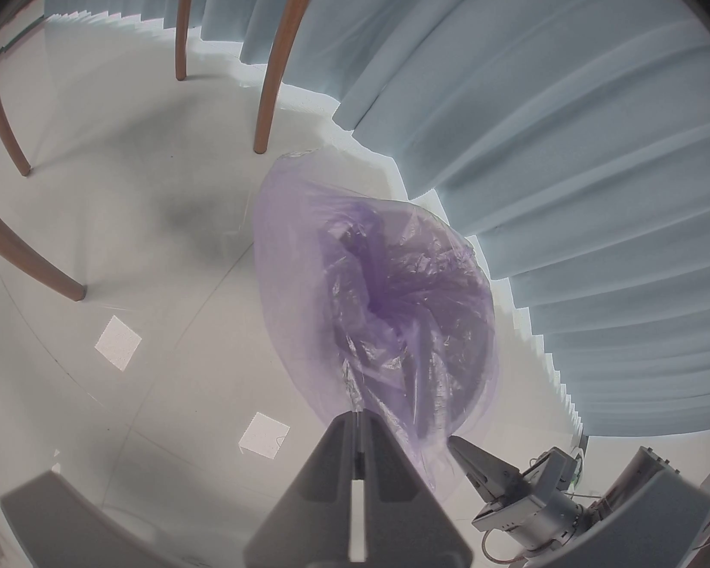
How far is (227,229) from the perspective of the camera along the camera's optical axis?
1.146 ft

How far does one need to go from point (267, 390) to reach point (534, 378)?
108.3 cm

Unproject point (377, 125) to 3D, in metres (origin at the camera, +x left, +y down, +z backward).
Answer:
(-0.052, -0.372, -0.463)

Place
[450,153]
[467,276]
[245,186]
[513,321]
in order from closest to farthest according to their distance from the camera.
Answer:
[467,276], [245,186], [450,153], [513,321]

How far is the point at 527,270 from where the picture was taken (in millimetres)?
562

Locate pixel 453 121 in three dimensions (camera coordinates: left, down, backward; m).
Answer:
(-0.213, -0.357, -0.404)

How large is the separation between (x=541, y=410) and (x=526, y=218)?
3.117ft

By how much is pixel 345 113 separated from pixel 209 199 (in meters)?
0.359

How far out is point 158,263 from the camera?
282 mm

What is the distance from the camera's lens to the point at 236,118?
400 millimetres

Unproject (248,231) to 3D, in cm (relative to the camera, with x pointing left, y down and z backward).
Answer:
(18.6, -9.5, -36.7)

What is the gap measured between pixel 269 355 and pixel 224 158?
387 mm

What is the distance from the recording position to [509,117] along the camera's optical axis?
0.292 m

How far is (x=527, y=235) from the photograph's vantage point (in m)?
0.537

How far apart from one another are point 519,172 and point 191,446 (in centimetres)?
82.9

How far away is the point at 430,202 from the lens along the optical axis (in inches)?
24.91

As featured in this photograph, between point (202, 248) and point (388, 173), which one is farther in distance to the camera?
point (388, 173)

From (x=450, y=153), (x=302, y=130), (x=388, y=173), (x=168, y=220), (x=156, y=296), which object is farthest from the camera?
(x=388, y=173)

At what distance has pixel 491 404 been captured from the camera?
58.0cm

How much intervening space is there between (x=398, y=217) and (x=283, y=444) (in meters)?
0.378

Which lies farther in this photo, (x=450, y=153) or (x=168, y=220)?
(x=450, y=153)

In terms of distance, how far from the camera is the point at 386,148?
0.526 m

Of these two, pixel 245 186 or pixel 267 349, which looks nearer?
pixel 267 349
